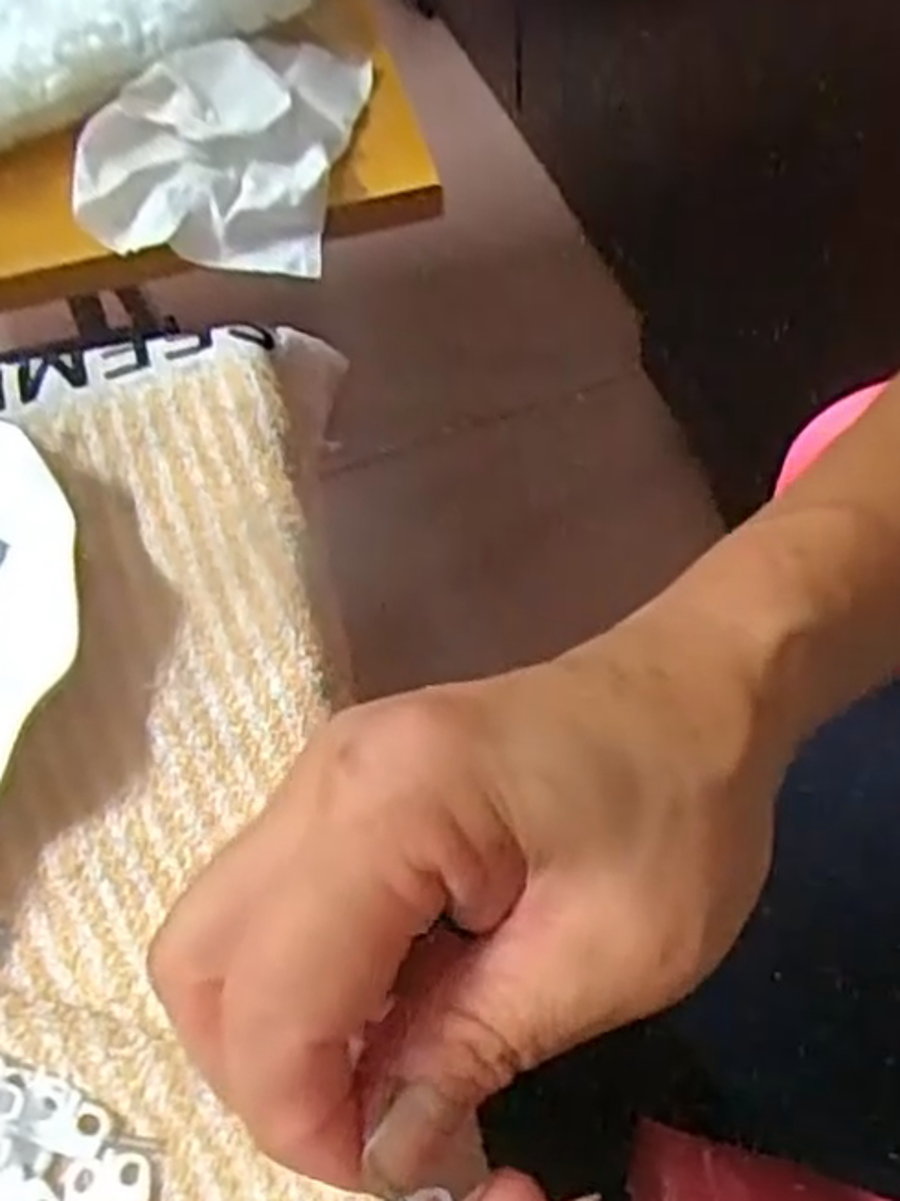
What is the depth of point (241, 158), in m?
0.411
